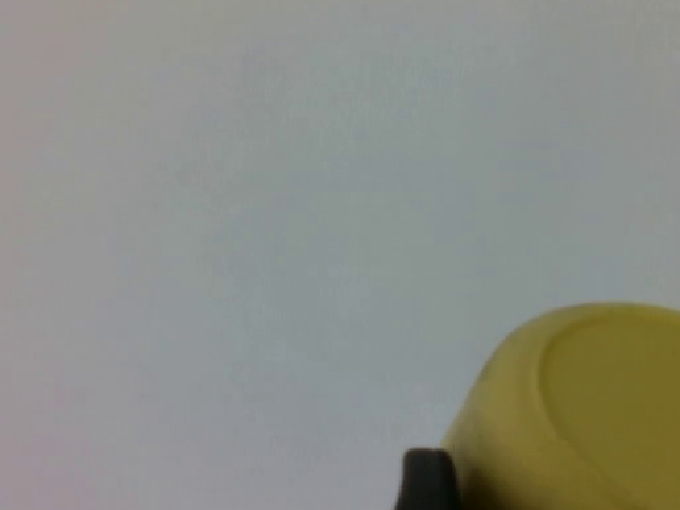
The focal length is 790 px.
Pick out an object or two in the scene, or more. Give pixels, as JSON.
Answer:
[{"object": "cup", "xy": [639, 422]}]

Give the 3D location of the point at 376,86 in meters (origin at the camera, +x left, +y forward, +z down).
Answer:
(-0.018, 0.411, -0.086)

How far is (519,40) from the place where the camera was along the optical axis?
0.399 meters

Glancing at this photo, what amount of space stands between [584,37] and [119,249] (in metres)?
0.267

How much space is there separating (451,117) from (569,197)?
0.075 meters

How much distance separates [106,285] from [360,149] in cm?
16.3

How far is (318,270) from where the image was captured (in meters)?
0.439

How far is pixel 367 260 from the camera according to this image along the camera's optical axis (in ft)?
1.425

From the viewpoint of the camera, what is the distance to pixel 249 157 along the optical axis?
16.78 inches

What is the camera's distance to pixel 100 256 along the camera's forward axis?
446 millimetres

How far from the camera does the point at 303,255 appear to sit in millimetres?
437

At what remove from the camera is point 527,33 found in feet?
1.306

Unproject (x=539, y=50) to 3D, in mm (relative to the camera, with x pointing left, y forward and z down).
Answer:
(-98, 400, -101)

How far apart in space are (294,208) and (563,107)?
0.484 ft

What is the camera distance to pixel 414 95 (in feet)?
1.346
